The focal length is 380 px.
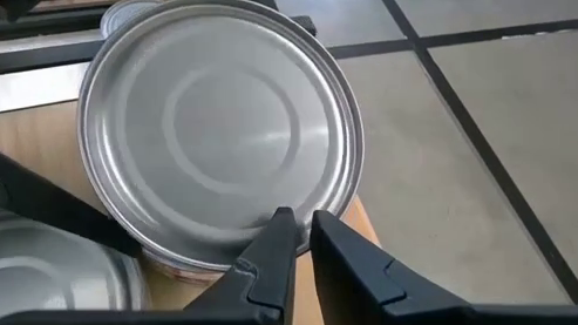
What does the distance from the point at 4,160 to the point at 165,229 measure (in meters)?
0.044

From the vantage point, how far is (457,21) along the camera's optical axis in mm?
1845

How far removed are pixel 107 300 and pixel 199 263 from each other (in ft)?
0.213

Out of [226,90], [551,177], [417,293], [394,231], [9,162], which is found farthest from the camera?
[551,177]

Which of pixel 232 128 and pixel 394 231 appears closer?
pixel 232 128

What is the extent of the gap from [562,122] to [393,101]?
0.757 m

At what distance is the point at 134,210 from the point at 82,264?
0.062 m

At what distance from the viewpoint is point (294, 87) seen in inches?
4.82

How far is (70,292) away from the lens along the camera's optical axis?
14.2 cm

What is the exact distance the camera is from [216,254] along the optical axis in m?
0.108

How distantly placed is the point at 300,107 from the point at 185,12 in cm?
4.6

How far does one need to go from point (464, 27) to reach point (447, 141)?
69.4 centimetres

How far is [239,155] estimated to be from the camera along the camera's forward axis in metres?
0.114

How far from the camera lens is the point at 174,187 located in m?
0.110

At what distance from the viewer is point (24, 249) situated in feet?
0.472

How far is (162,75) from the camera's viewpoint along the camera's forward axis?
0.369ft

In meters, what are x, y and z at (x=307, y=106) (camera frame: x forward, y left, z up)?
(0.122, -0.006, 0.018)

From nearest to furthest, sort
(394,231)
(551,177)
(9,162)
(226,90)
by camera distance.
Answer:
1. (9,162)
2. (226,90)
3. (394,231)
4. (551,177)

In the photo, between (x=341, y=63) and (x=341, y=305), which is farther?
(x=341, y=63)

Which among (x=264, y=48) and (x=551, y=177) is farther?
(x=551, y=177)

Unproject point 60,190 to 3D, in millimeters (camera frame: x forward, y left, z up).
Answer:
(102, 63, -8)

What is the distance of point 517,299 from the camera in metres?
1.233

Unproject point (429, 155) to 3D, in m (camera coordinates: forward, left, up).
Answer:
(1.440, -0.524, 0.026)
